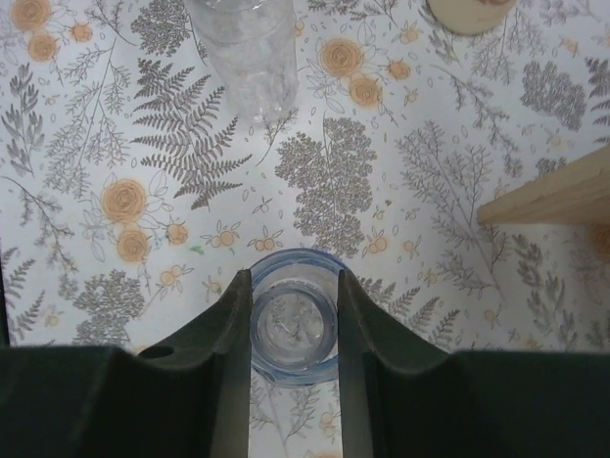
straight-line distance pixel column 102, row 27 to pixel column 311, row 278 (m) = 0.356
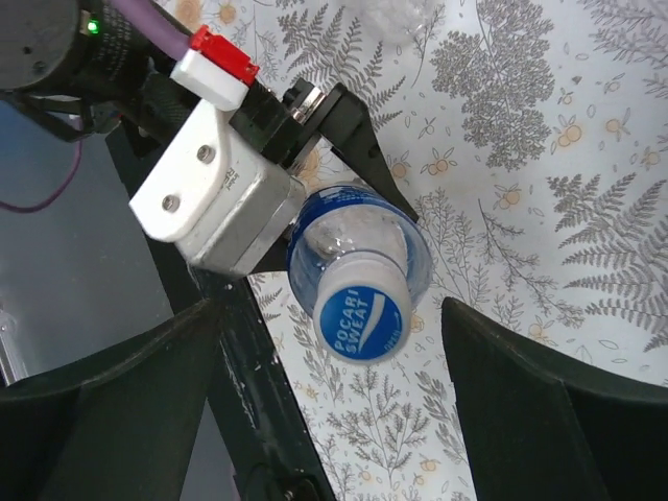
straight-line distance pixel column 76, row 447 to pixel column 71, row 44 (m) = 0.130
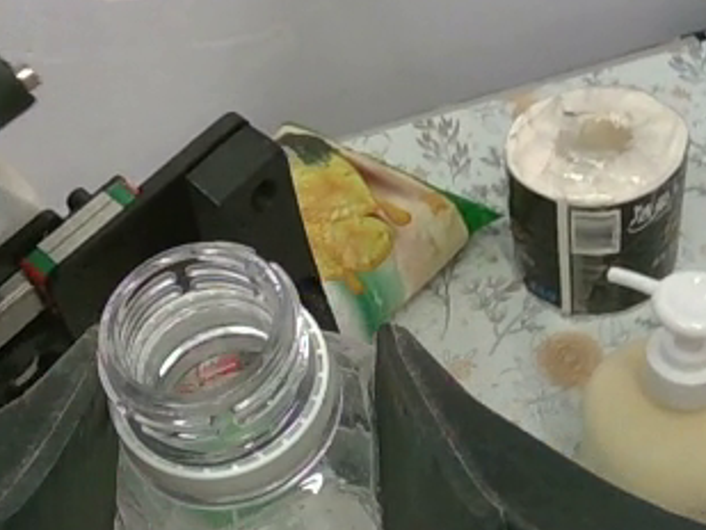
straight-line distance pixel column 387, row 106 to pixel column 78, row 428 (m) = 0.684
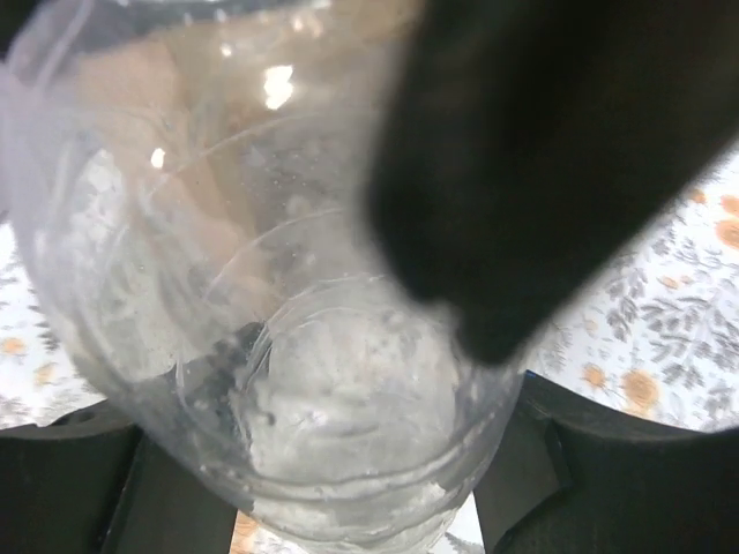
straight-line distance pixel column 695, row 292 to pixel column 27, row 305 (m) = 0.615
